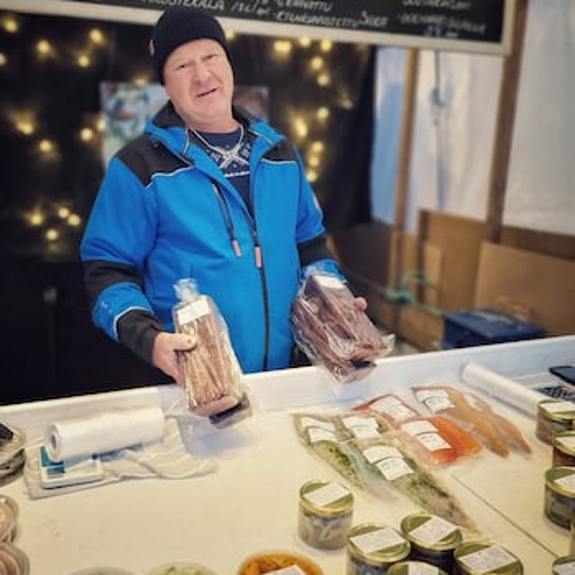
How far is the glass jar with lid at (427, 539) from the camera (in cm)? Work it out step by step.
Opposite edges: (401, 522), (460, 543)
True span ~ 11.8 cm
Apparent span = sqrt((460 - 401)**2 + (543 - 522)**2) = 63 px
Focal length ~ 570 px
Distance = focal length * true span / apparent span = 570 * 11.8 / 63 = 106.8 cm
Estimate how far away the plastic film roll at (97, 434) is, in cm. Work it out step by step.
Opposite edges: (44, 445), (166, 421)
True span ~ 31.2 cm
Apparent span = sqrt((166 - 44)**2 + (445 - 421)**2) = 124 px
Distance = focal length * true span / apparent span = 570 * 31.2 / 124 = 143.4 cm
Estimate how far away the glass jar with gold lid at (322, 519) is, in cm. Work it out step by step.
Opposite edges: (326, 481), (326, 550)
True span ~ 14.2 cm
Apparent span = 550 - 481 = 69 px
Distance = focal length * true span / apparent span = 570 * 14.2 / 69 = 117.3 cm
